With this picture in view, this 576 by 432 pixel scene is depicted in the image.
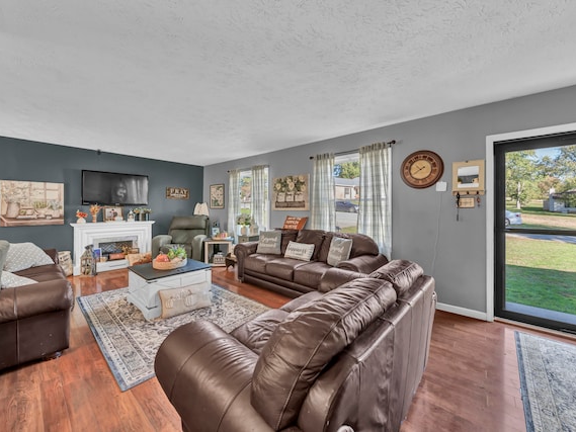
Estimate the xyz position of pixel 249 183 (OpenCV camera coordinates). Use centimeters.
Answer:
(-88, -75, 572)

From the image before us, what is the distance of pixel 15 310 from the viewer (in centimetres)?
182

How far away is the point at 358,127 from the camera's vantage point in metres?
3.64

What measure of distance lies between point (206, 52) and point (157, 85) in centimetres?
80

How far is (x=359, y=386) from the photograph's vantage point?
82 cm

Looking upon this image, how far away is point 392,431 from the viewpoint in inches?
45.1

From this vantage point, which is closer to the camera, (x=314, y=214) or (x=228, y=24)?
(x=228, y=24)

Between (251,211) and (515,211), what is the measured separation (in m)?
4.29

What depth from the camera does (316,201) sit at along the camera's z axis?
4290mm

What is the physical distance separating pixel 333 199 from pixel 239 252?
1.80 m

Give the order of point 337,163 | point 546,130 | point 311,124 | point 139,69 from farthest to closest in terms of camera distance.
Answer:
point 337,163, point 311,124, point 546,130, point 139,69

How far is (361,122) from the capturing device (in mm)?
3419

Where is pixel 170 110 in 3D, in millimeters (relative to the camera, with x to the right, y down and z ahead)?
(-1414, -1270, 3003)

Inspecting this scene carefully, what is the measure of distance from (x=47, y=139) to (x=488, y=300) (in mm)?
6851

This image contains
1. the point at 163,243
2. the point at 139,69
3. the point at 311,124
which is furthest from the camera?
the point at 163,243

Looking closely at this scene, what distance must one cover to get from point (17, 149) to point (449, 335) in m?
6.78

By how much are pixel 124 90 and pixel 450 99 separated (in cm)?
340

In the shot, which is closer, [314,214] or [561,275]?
[561,275]

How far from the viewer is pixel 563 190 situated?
2565 mm

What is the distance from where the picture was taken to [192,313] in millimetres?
2889

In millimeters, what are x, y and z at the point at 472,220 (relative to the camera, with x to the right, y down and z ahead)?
(2150, 46, 2884)

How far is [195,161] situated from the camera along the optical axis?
6151mm

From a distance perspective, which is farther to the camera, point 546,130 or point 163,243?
point 163,243
